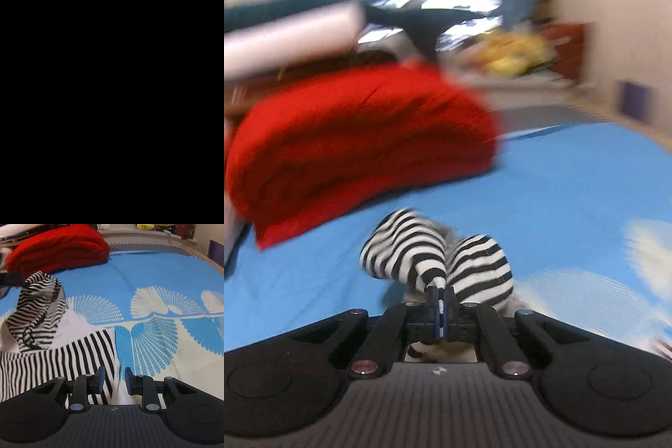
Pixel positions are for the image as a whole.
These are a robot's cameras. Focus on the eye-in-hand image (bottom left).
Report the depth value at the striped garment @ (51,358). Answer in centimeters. 28
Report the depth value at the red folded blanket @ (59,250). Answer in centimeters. 48
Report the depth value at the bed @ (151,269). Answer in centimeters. 55
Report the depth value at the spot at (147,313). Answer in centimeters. 36
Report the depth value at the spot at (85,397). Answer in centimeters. 7
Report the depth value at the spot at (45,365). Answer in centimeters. 27
